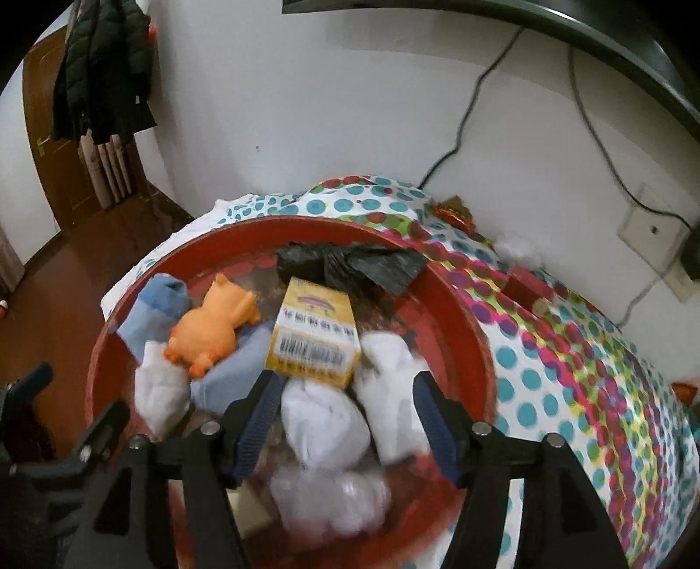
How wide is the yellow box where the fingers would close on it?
0.050 m
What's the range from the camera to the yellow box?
0.148 m
